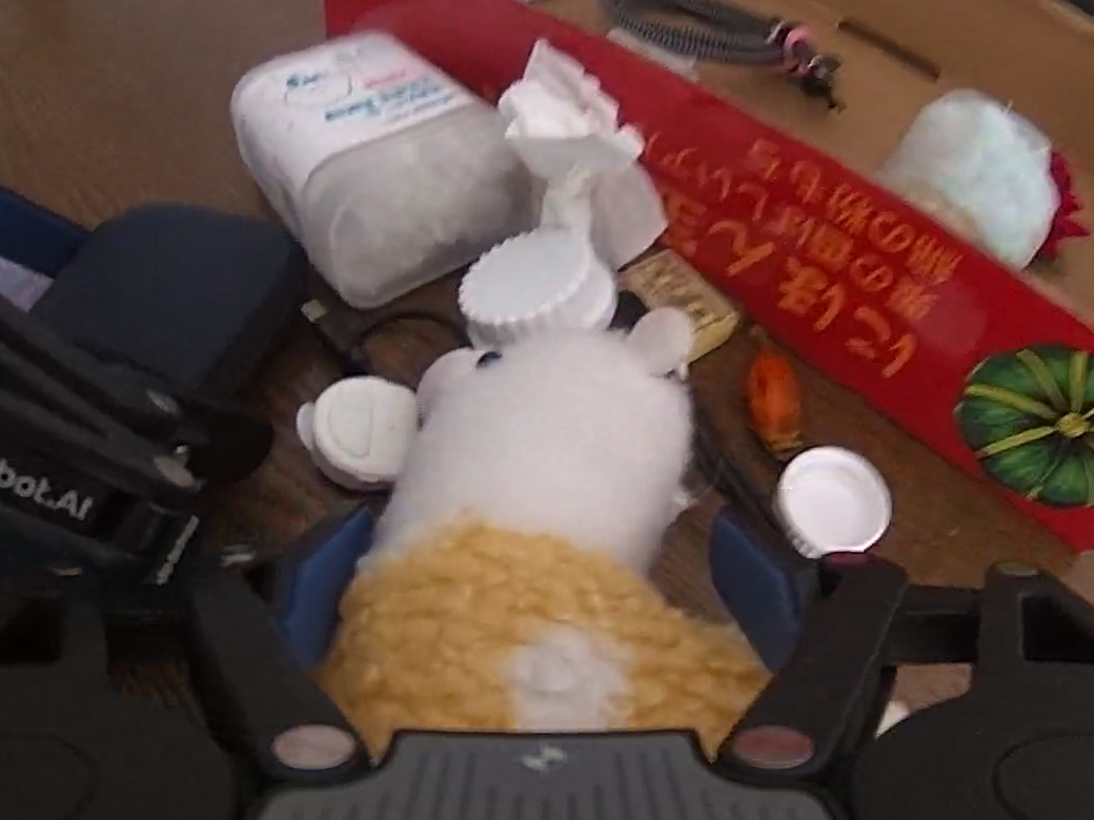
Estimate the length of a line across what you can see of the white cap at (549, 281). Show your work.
Physical size ≈ 4.1 cm
Opposite edges: (459, 298), (610, 271)
Apparent size = √((610 − 459)² + (298 − 271)²) = 153 px
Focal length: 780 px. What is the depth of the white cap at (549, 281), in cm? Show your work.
Distance = focal length × physical size / apparent size = 780 × 4.1 / 153 = 20.9 cm
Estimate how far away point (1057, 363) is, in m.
0.164
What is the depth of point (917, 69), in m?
0.352
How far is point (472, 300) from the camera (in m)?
0.207
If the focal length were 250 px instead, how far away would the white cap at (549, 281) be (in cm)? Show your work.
Distance = focal length × physical size / apparent size = 250 × 4.1 / 153 = 6.7 cm
